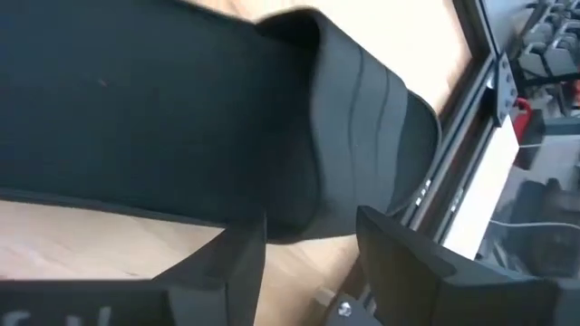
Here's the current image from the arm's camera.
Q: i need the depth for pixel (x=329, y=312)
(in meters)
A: around 0.185 m
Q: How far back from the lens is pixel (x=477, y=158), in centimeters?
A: around 30.5 cm
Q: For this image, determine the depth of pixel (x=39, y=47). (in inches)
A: around 4.5 in
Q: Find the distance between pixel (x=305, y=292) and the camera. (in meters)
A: around 0.201 m
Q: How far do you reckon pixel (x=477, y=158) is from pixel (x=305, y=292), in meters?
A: around 0.232 m
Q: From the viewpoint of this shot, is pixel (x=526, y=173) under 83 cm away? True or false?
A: false
